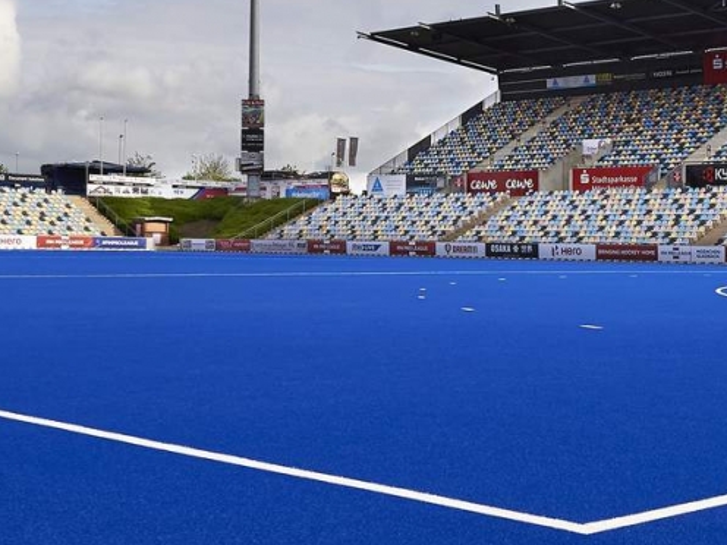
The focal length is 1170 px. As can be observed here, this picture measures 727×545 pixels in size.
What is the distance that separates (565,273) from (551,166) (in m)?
26.0

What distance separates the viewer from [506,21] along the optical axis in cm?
5760

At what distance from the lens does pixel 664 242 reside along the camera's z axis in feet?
159

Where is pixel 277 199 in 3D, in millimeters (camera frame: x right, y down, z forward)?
(-5120, -4644, 76000)

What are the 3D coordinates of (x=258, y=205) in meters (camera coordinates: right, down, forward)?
(-6.30, -4.27, 76.17)

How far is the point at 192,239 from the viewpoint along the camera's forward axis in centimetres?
7095

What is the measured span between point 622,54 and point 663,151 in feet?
29.9

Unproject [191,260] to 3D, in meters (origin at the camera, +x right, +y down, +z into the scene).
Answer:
(-6.81, -0.56, 50.04)

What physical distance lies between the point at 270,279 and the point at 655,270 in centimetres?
1354

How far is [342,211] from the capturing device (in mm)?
68033

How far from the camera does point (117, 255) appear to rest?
2235 inches

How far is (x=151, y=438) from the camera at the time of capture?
772 cm

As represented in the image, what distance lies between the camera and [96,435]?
7.87 m

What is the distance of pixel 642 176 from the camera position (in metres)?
55.1

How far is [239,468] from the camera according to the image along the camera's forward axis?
6.71 meters
